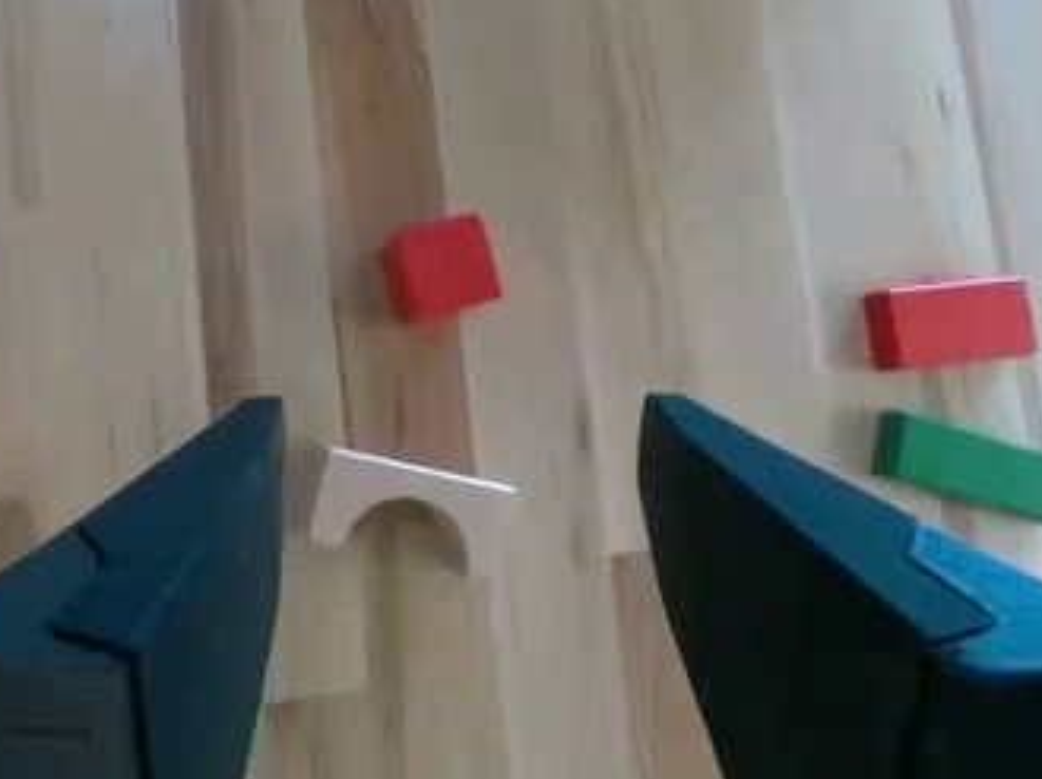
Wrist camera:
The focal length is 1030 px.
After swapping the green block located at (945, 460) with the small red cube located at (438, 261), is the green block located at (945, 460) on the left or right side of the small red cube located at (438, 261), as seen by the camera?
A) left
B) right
A) left
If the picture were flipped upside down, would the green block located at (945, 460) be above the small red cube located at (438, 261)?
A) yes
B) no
A) yes
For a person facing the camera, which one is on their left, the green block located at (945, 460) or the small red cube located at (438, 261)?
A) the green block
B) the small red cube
A) the green block
